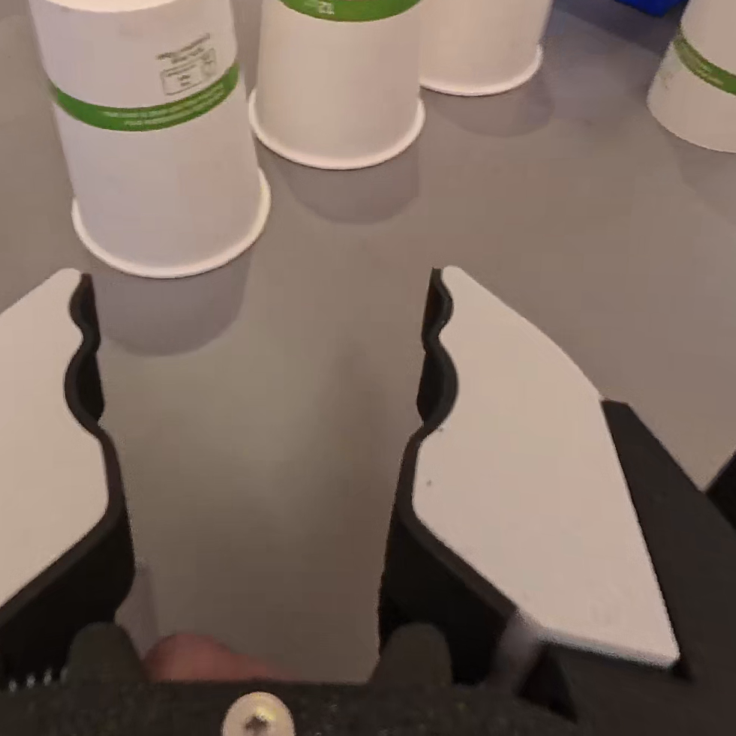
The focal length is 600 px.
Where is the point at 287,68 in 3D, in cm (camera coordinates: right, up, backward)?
(-3.7, 13.3, -24.9)

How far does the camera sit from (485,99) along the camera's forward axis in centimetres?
32.3

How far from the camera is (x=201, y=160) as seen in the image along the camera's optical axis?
0.674 feet

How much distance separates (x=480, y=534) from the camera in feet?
0.246

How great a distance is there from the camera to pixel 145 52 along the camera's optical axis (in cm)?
16.5

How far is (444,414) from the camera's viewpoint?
9.1 centimetres

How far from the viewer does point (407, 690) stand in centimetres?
5.6

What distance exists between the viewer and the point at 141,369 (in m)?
0.221

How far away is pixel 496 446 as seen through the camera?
8.6cm

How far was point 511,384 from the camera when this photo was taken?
9.7 cm
